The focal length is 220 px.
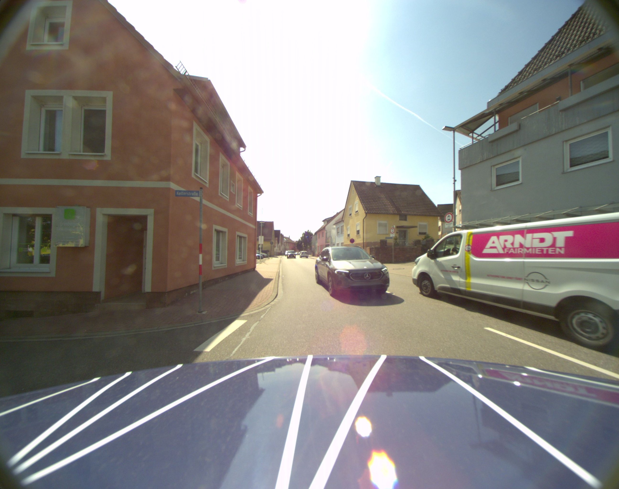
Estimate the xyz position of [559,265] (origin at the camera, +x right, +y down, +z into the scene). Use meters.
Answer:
(3.91, 0.29, 3.41)

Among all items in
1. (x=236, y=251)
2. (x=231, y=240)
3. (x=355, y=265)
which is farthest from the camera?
(x=236, y=251)

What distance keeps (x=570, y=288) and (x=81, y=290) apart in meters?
9.49

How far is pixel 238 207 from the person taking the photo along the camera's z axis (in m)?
11.3

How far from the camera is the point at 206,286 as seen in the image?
7.99 metres

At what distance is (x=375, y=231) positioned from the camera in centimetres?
2388

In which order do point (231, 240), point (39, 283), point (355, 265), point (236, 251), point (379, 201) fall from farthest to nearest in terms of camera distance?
point (379, 201) → point (236, 251) → point (231, 240) → point (355, 265) → point (39, 283)

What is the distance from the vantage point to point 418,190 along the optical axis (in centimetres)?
2822

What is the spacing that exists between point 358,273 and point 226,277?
5926 mm

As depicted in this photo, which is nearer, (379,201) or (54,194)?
(54,194)

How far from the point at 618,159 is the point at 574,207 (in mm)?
1713

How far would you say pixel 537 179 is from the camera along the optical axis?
30.2ft

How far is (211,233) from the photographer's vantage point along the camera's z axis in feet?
27.7

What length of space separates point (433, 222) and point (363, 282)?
22.0 metres

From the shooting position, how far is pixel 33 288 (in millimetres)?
4869

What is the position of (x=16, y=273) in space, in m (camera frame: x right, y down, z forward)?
(-6.59, 0.59, 4.87)

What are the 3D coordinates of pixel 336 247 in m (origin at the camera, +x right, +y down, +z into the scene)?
(4.46, 0.16, 36.99)

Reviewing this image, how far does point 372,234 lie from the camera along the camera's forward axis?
76.3 feet

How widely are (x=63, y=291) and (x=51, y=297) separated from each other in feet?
0.89

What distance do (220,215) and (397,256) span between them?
52.0 ft

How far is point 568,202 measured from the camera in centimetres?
834

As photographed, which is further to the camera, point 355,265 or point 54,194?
point 355,265

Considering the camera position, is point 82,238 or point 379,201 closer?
point 82,238
